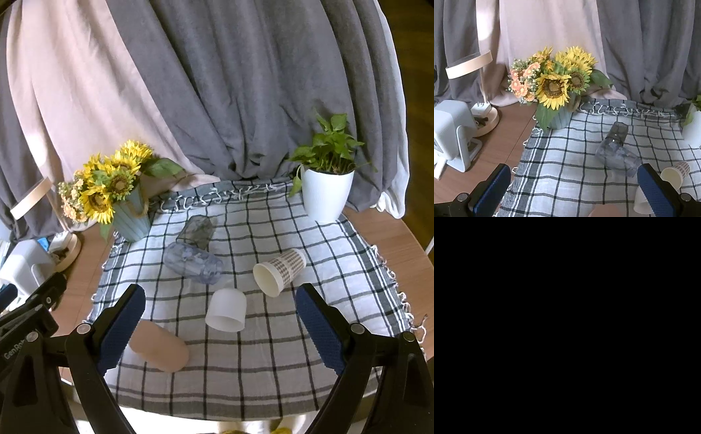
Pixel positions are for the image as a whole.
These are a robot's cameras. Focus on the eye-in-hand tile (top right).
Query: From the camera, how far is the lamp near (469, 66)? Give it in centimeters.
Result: Estimated at 38.6 centimeters.
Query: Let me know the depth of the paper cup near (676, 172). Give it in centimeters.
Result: Roughly 29.4 centimeters from the viewpoint.
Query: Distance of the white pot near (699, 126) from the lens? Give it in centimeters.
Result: Somewhere near 38.6 centimeters.
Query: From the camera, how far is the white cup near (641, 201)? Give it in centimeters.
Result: It's roughly 26.5 centimeters from the lens.
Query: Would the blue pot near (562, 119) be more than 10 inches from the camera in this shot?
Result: Yes.
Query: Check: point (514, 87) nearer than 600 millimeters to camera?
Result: Yes.
